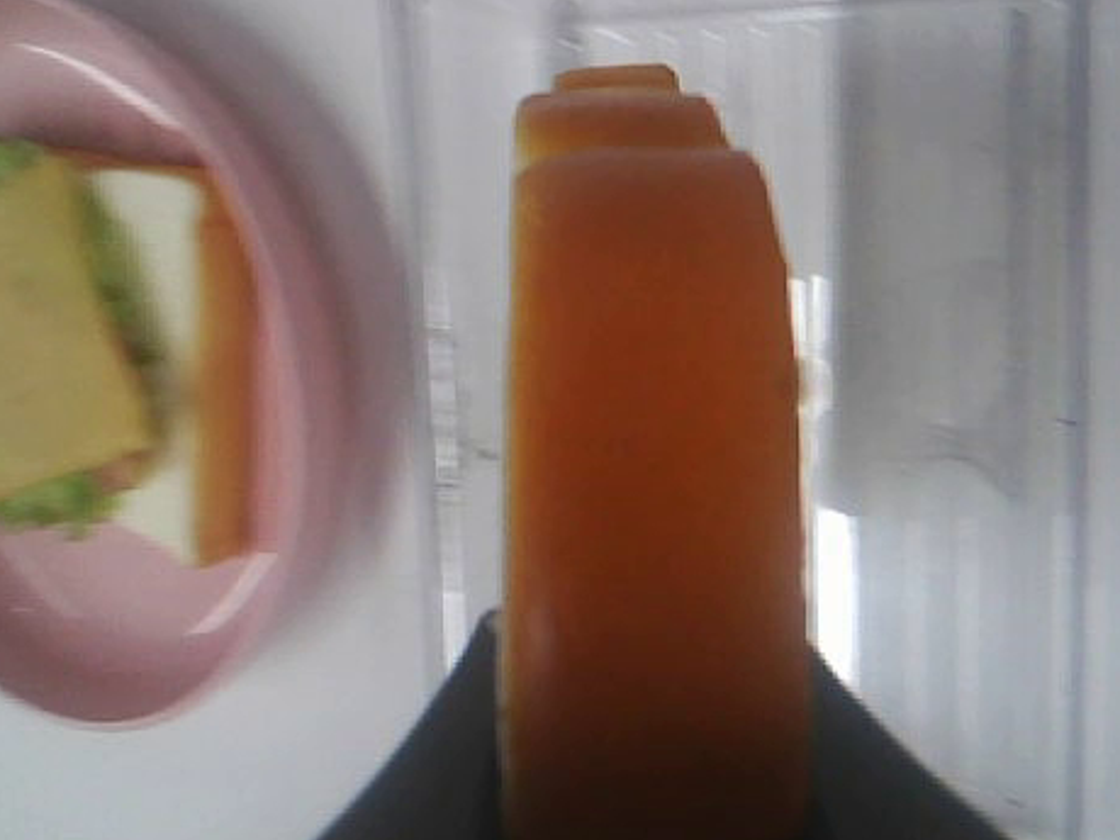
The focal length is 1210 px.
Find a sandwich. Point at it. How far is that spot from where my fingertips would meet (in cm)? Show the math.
Where the fingertips would meet: pixel (611, 692), depth ≈ 12.0 cm
Sandwich: pixel (49, 303), depth ≈ 33.1 cm
Ahead = object depth - fingertip depth = 33.1 - 12.0 = 21.1 cm
Right of the fingertips ≈ -15.1 cm
Down from the fingertips ≈ -5.1 cm
Total distance = √(ahead² + right² + down²) = √(21.1² + (-15.1)² + (-5.1)²) = 26.4 cm
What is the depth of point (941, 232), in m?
0.253
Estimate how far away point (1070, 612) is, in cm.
25.3
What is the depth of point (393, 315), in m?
0.319
